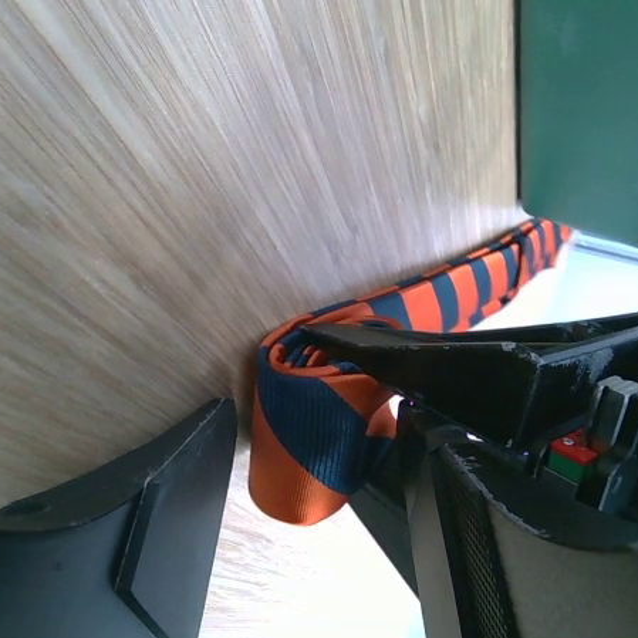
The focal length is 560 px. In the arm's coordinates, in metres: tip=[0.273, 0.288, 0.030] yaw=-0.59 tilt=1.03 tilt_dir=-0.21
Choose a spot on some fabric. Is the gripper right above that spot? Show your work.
Fabric: at (323, 419)
Spot straight below the gripper: (310, 407)
Error right in the image ≈ -0.008 m (as if seen from straight overhead; perspective puts the point's pixel right of the landing spot)
Error up in the image ≈ 0.006 m (as if seen from straight overhead; perspective puts the point's pixel below the landing spot)
Image right, in the arm's axes = (cos(yaw), sin(yaw)) = (cos(-0.59), sin(-0.59)) = (0.831, -0.556)
Image up, in the arm's axes = (-sin(yaw), cos(yaw)) = (0.556, 0.831)
Move = error right * image right + error up * image up = -0.008 * (0.831, -0.556) + 0.006 * (0.556, 0.831) = (-0.003, 0.009) m
Goal = tip + move = (0.273, 0.288) + (-0.003, 0.009) = (0.270, 0.297) m
Length of the move = sqrt((-0.003)^2 + 0.009^2) = 0.009 m
Lined up (within 0.02 m)? 0.009 < 0.02, so yes
